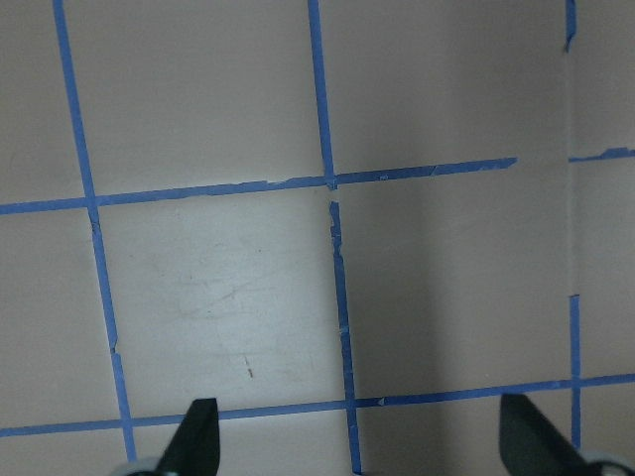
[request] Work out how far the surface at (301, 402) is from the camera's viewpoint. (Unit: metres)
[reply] 0.493 metres
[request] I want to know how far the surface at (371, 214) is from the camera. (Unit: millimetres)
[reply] 464 millimetres
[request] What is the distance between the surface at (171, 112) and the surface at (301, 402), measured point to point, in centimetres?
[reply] 32.6 centimetres
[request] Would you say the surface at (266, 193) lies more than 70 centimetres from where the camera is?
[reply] no
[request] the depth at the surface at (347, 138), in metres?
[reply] 0.453 metres
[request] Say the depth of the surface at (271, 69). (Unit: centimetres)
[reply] 44.3 centimetres
